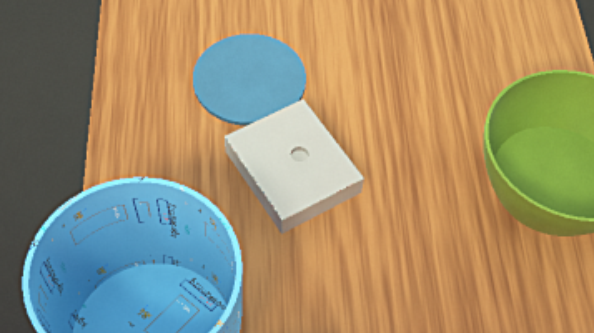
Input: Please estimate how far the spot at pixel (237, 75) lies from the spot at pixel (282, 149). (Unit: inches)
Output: 3.3 inches.
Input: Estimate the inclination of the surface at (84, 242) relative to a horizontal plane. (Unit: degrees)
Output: 88 degrees.
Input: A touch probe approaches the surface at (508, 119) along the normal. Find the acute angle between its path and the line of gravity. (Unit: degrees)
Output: 70 degrees.
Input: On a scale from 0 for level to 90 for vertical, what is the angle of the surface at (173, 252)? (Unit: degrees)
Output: 85 degrees.
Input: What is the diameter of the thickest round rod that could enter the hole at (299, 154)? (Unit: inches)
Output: 0.5 inches.
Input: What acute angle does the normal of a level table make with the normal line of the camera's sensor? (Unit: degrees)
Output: 33 degrees.
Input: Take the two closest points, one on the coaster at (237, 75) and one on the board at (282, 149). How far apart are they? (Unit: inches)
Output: 0.2 inches.
